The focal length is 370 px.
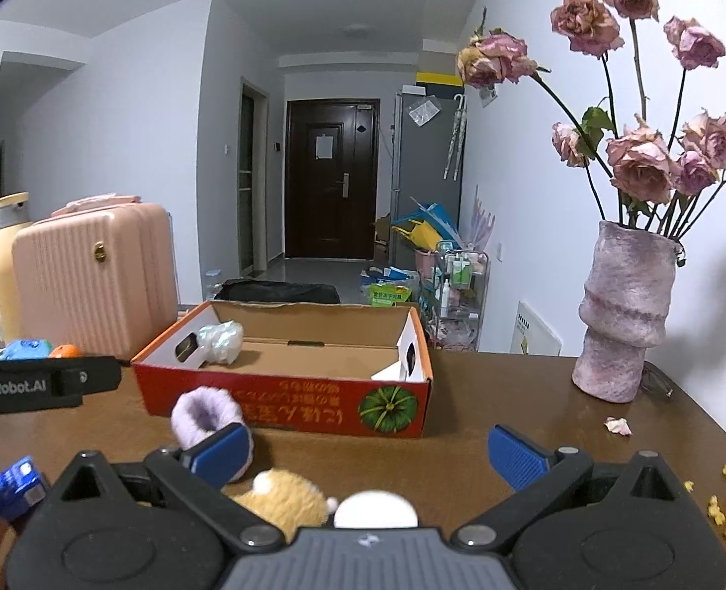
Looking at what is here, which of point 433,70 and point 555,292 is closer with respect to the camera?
point 555,292

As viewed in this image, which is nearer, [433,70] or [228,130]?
[228,130]

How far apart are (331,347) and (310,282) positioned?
3.335m

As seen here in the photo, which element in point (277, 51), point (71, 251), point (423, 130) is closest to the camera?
point (71, 251)

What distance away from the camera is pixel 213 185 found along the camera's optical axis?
279.2 centimetres

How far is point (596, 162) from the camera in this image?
0.826 m

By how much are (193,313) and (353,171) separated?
4337mm

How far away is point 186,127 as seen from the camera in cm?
234.8

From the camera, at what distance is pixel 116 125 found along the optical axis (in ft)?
7.624

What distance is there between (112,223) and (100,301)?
0.119m

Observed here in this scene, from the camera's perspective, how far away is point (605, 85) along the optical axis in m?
0.713

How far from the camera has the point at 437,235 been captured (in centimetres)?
256.0

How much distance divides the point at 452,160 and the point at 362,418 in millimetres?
2796

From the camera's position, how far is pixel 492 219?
6.288 feet

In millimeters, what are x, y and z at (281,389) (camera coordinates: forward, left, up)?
(347, 80, -91)

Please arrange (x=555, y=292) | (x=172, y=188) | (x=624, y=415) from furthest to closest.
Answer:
(x=172, y=188)
(x=555, y=292)
(x=624, y=415)

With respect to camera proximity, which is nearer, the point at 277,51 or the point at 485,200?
the point at 485,200

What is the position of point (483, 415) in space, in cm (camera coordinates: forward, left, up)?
(40.3, -14.2, -13.9)

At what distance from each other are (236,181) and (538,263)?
2.875m

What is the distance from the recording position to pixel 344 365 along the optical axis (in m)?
0.516

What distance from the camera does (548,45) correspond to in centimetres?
101.5

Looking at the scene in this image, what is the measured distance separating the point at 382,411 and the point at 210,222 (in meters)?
2.842

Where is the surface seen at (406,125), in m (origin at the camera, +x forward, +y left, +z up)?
(2.715, -0.334, 1.359)
